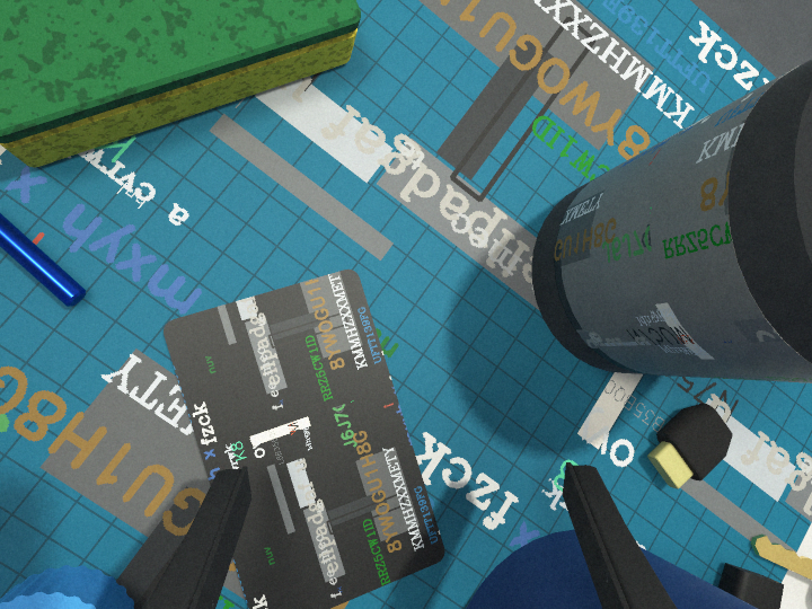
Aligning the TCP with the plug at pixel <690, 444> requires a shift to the right.
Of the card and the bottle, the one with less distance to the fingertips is the card.
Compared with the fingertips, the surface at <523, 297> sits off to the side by 3.6 cm to the right.
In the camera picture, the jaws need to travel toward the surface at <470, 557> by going down.
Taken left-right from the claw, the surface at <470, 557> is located 1.8 cm to the right.
